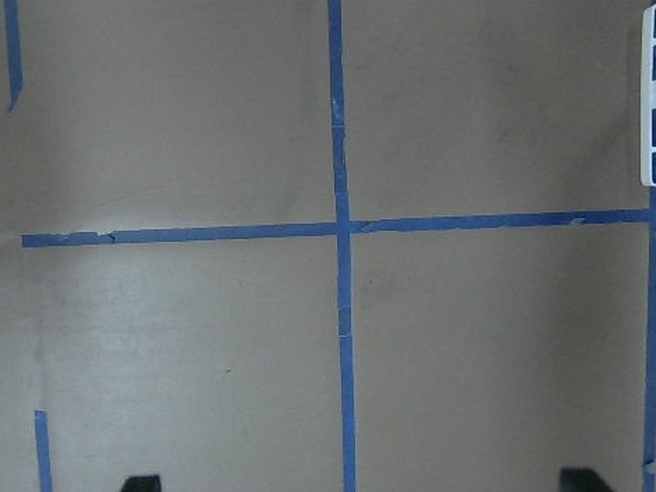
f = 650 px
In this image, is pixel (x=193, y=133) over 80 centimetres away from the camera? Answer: Nope.
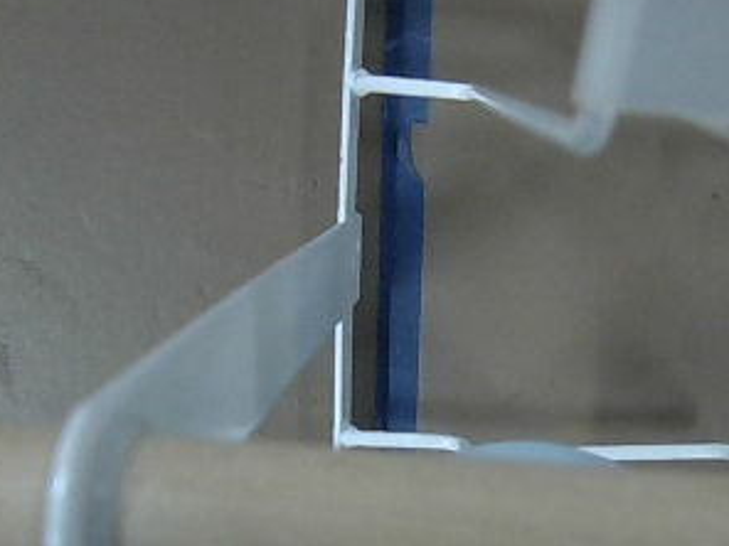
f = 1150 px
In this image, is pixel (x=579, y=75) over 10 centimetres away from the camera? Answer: Yep.
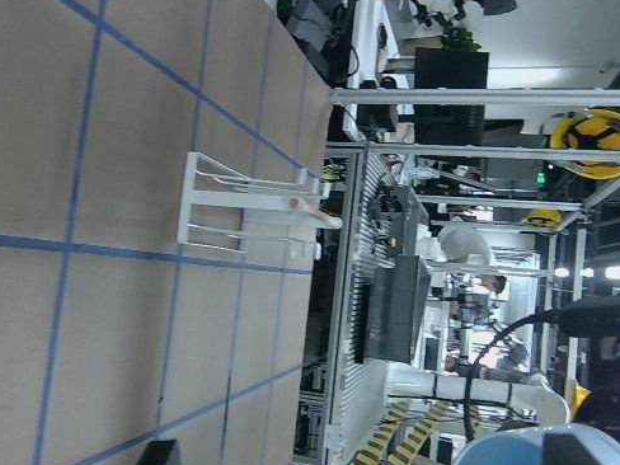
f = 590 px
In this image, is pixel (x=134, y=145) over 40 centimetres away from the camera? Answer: Yep.
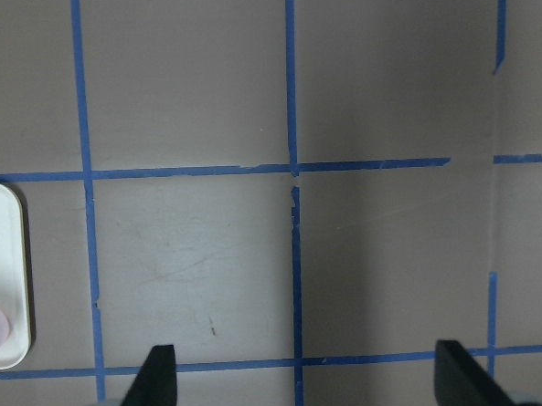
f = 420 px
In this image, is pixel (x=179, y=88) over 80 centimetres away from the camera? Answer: Nope.
